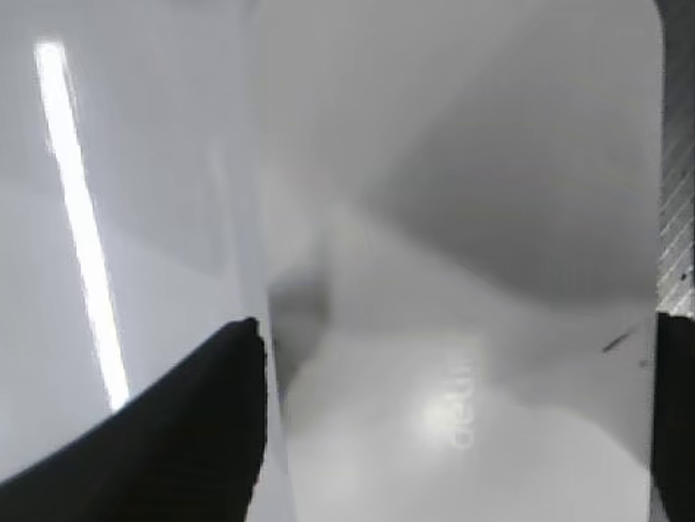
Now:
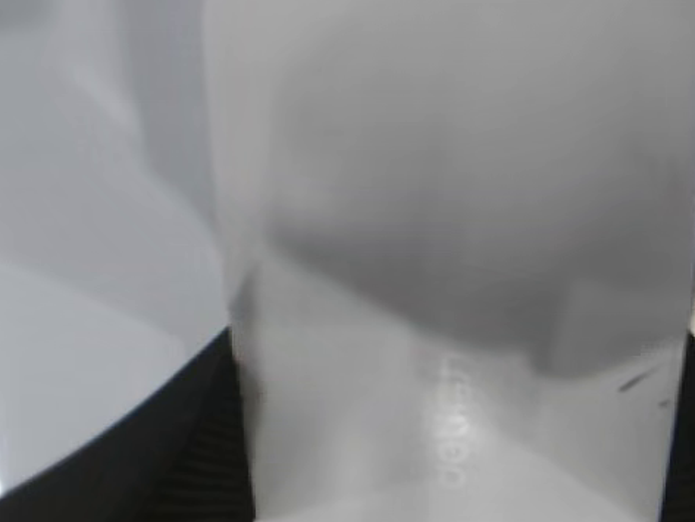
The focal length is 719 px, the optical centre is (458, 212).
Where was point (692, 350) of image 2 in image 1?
on the gripper
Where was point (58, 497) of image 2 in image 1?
on the gripper
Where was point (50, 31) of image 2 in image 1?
out of view
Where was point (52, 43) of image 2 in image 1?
out of view
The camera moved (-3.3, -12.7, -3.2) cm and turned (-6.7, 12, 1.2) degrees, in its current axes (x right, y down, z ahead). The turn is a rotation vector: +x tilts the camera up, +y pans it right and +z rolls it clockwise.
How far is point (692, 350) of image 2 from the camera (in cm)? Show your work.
Same point in image 1: it moves with the camera, so can't triangulate
Depth by eye ≈ 10.1 cm
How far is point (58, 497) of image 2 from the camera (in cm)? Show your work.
Same point in image 1: it moves with the camera, so can't triangulate
Depth by eye ≈ 7.2 cm
